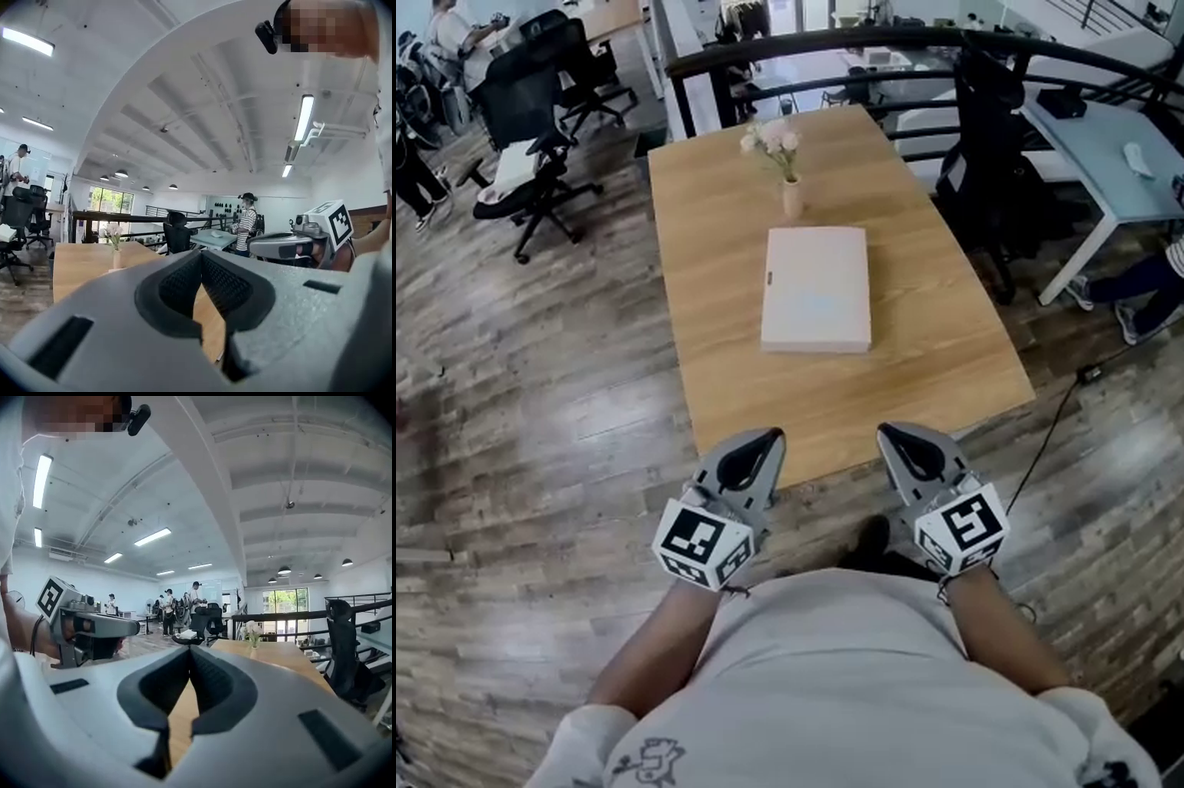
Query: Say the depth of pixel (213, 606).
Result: 9.4 feet
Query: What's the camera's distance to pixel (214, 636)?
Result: 10.2 feet
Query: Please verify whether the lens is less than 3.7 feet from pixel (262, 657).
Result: yes
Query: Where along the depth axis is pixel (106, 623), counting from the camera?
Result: 0.5 feet
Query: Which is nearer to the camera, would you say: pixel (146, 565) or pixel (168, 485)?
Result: pixel (168, 485)
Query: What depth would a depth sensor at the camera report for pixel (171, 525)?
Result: 11.2 feet
